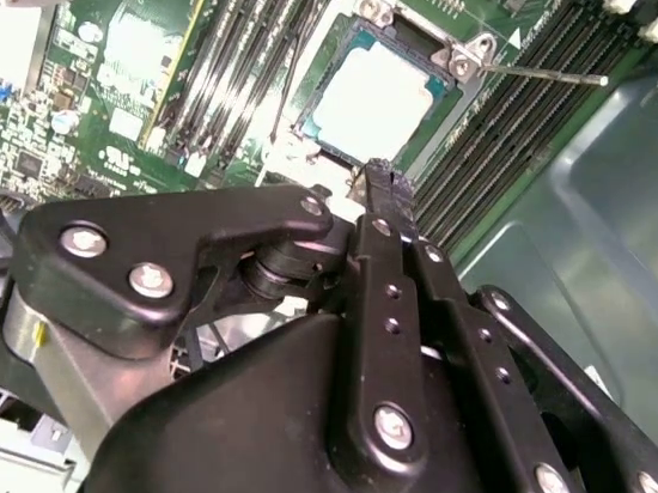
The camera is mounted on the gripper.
Of the point at column 617, row 123 and the point at column 327, row 419, the one in front from the camera's view is the point at column 327, row 419.
Measured from the camera, the farther of the point at column 52, row 66 and the point at column 42, row 378 is the point at column 52, row 66.
The distance between the lens and the point at column 513, row 352 is 11 centimeters.
The scene depth at the point at column 501, row 78 is 21 centimeters.
The point at column 327, row 419 and the point at column 617, row 123 sit about 20 centimeters from each other.
